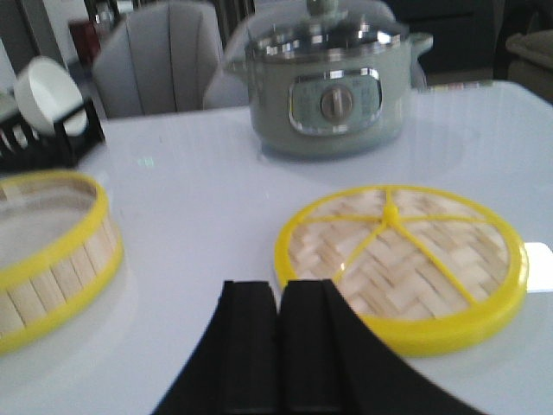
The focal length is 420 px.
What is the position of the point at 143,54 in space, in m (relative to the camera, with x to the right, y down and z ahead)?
(-0.465, -0.514, 1.535)

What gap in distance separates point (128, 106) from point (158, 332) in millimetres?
1351

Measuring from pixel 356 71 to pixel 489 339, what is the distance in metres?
0.349

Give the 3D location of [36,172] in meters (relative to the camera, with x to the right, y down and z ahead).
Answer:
(-0.395, -0.042, 0.716)

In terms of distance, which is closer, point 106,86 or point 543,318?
point 543,318

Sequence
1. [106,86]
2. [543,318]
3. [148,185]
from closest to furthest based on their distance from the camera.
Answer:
1. [543,318]
2. [148,185]
3. [106,86]

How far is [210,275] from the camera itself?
417 mm

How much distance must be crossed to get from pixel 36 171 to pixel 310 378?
0.756 m

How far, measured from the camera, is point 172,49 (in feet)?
4.989

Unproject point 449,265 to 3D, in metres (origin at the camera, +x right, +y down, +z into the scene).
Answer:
(0.139, 0.054, 0.338)

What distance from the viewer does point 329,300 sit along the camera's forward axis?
102 millimetres

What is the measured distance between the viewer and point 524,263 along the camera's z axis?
0.347m

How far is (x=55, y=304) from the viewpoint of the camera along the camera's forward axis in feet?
1.237

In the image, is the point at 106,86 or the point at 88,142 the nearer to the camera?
the point at 88,142

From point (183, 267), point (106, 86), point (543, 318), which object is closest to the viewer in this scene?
point (543, 318)

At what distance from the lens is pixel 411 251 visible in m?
0.350

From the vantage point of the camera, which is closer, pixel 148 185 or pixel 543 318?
pixel 543 318

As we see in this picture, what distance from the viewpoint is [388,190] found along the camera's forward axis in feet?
1.530

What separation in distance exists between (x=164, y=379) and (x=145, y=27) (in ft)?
4.770

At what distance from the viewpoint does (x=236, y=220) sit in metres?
0.501

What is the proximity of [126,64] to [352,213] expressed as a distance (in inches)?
53.31

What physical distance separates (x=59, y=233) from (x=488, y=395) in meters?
0.424

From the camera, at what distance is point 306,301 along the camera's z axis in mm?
104
